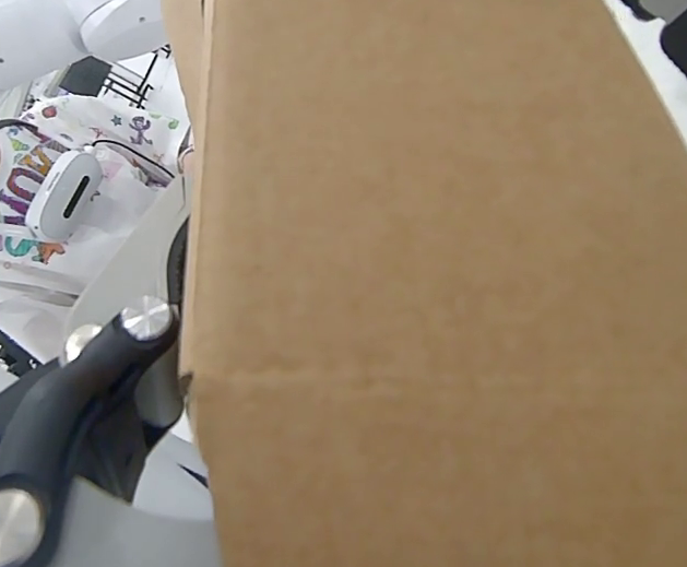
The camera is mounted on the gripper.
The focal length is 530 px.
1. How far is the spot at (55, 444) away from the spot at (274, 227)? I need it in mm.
Roughly 40 mm in a straight line.
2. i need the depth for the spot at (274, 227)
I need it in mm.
It's 72 mm away.
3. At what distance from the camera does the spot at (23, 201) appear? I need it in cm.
Looks like 73.7 cm.
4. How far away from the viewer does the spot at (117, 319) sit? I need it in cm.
8.2 cm or so.
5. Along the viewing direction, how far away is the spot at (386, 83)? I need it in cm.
About 8.7 cm from the camera.
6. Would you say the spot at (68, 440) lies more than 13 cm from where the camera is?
No
